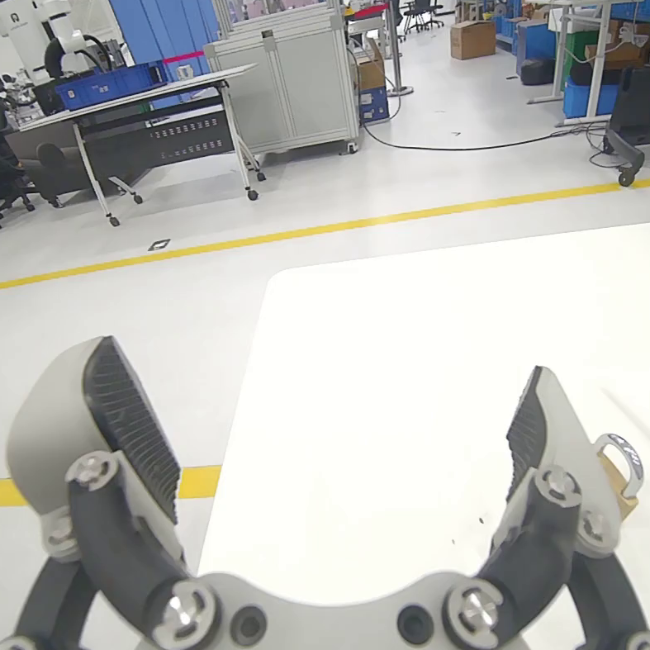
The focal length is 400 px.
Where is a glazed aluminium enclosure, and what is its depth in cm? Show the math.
Location: (280, 82)
Opposite edges: (218, 39), (345, 25)
Span in pixels = sqrt((345 - 218)**2 + (39 - 25)**2) = 128 px
Actual span ~ 83.7 cm
Distance from the camera = focal length * actual span / span in pixels = 400 * 83.7 / 128 = 261.6 cm
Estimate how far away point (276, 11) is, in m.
2.543
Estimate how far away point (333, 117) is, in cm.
281.8
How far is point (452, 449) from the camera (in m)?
0.316
